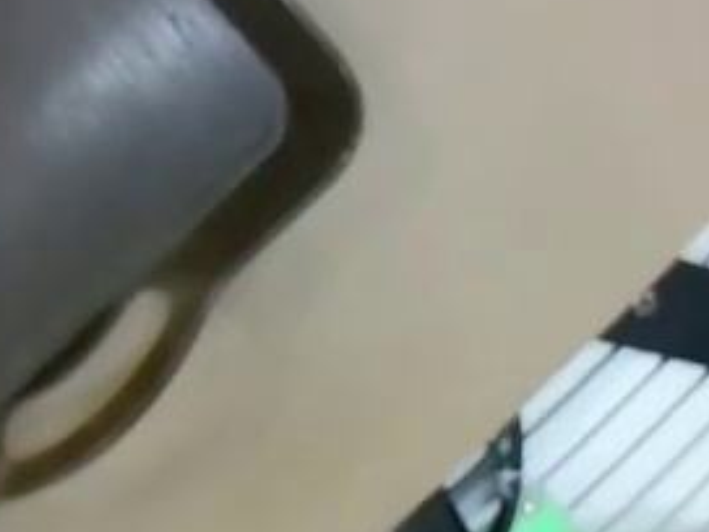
distance the spot at pixel (540, 413) and the spot at pixel (407, 272)
(A) 23.5 centimeters
(B) 36.7 centimeters
Answer:
A
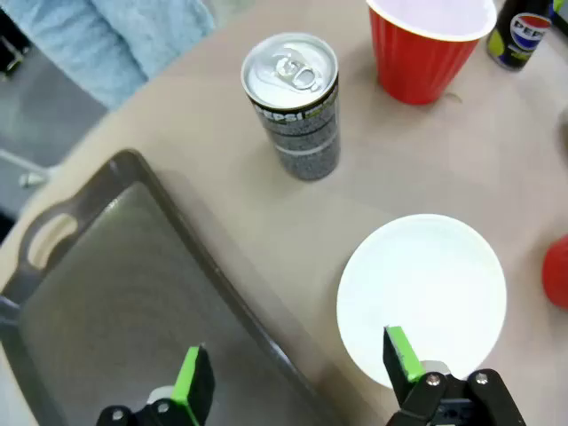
distance the spot at pixel (510, 139) and the spot at pixel (469, 159)
(A) 6.0 centimeters
(B) 12.6 centimeters
Answer:
A
